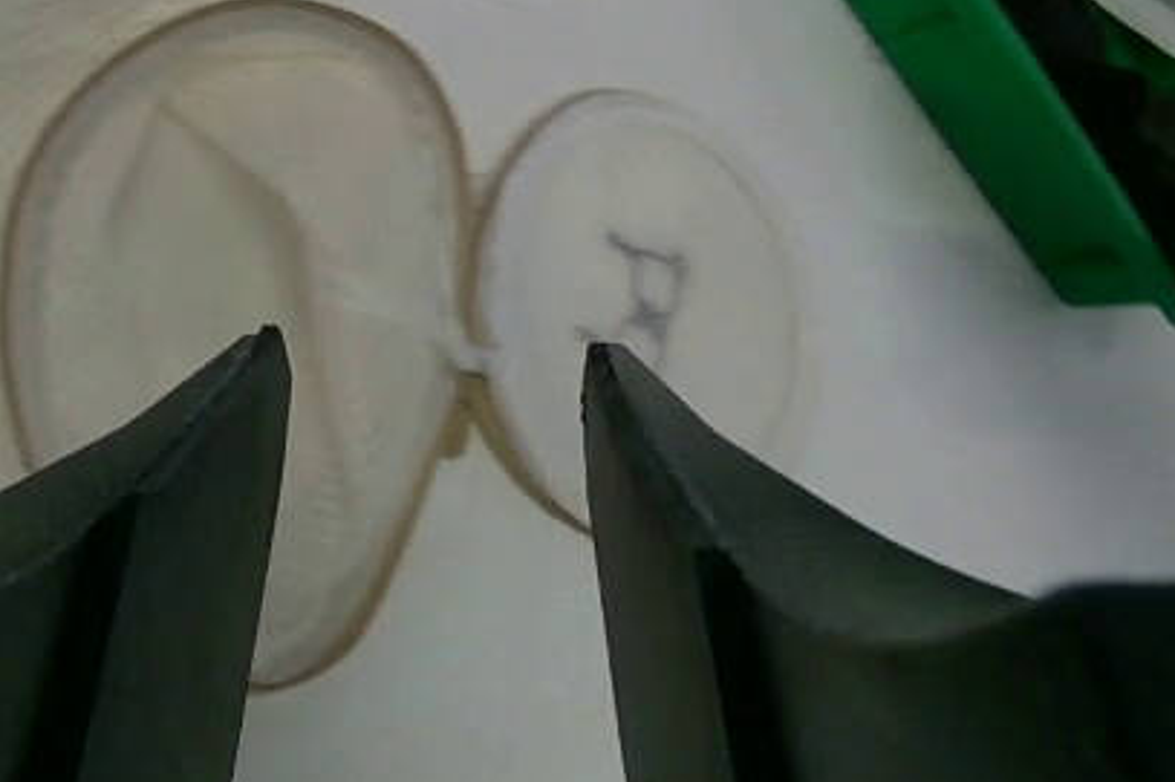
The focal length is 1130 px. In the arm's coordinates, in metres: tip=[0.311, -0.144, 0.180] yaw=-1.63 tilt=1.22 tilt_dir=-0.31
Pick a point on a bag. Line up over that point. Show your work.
Bag: at (220, 304)
Where the gripper would land: (69, 434)
Gap right in the picture ≈ 0.038 m
Gap up in the picture ≈ 0.037 m
Picture right, in the arm's axes = (cos(yaw), sin(yaw)) = (cos(-1.63), sin(-1.63)) = (-0.059, -0.998)
Picture up, in the arm's axes = (-sin(yaw), cos(yaw)) = (0.998, -0.059)
Move = gap right × picture right + gap up × picture up = 0.038 × (-0.059, -0.998) + 0.037 × (0.998, -0.059) = (0.035, -0.040) m
Target = tip + move = (0.311, -0.144) + (0.035, -0.040) = (0.346, -0.184) m
Length of the move = √(0.035² + (-0.040)²) = 0.053 m
Lined up to begin with (within 0.02 m)? 0.053 ≥ 0.02, so no
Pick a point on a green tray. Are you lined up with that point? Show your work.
Green tray: at (965, 76)
Where the gripper would land: (69, 434)
Gap right in the picture ≈ 0.353 m
Gap up in the picture ≈ 0.172 m
Picture right, in the arm's axes = (cos(yaw), sin(yaw)) = (cos(-1.63), sin(-1.63)) = (-0.059, -0.998)
Picture up, in the arm's axes = (-sin(yaw), cos(yaw)) = (0.998, -0.059)
Move = gap right × picture right + gap up × picture up = 0.353 × (-0.059, -0.998) + 0.172 × (0.998, -0.059) = (0.151, -0.362) m
Target = tip + move = (0.311, -0.144) + (0.151, -0.362) = (0.462, -0.506) m
Length of the move = √(0.151² + (-0.362)²) = 0.392 m
Lined up (within 0.02 m)? 0.392 ≥ 0.02, so no
